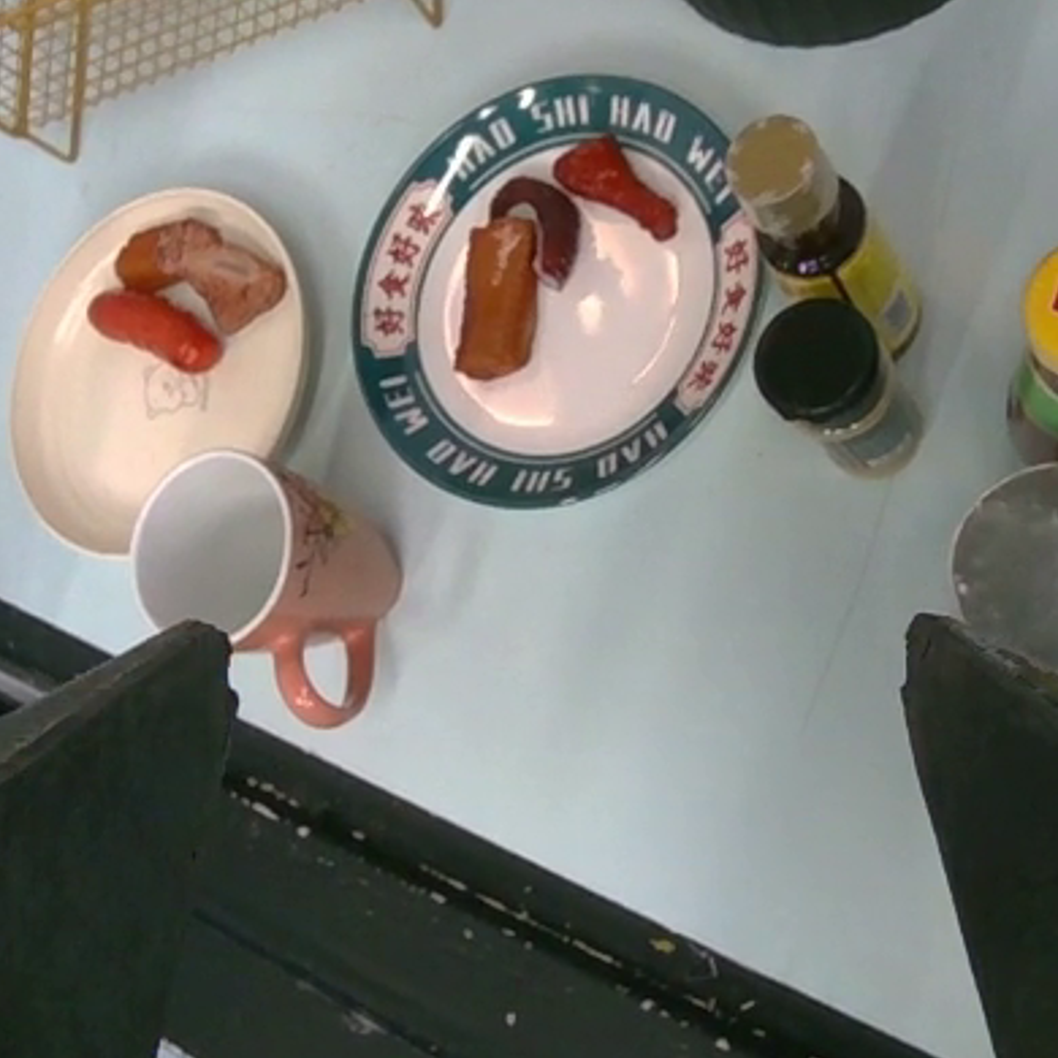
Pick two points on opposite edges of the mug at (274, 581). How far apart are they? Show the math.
Actual span ~ 11.5 cm
Endpoints: (147, 500), (373, 645)
Apparent span = sqrt((373 - 147)**2 + (645 - 500)**2) = 269 px
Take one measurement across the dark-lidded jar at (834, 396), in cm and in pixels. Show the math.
Actual span ~ 3.4 cm
Endpoints: (804, 426), (883, 348)
Apparent span = sqrt((883 - 804)**2 + (426 - 348)**2) = 111 px
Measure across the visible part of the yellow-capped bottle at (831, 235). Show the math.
Actual span ~ 3.5 cm
Endpoints: (771, 272), (867, 215)
Apparent span = sqrt((867 - 771)**2 + (272 - 215)**2) = 112 px
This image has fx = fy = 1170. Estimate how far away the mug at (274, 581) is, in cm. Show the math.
Distance = focal length * actual span / apparent span = 1170 * 11.5 / 269 = 50.0 cm
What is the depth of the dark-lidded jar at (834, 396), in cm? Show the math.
Distance = focal length * actual span / apparent span = 1170 * 3.4 / 111 = 35.8 cm
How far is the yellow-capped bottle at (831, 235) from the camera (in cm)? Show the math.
Distance = focal length * actual span / apparent span = 1170 * 3.5 / 112 = 36.6 cm
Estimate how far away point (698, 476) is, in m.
0.49
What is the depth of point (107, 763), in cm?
10.9
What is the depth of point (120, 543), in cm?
60.1
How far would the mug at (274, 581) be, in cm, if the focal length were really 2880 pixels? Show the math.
Distance = focal length * actual span / apparent span = 2880 * 11.5 / 269 = 123.1 cm
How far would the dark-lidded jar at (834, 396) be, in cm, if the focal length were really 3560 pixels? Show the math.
Distance = focal length * actual span / apparent span = 3560 * 3.4 / 111 = 109.0 cm
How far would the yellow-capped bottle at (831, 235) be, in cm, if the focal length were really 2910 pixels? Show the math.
Distance = focal length * actual span / apparent span = 2910 * 3.5 / 112 = 90.9 cm
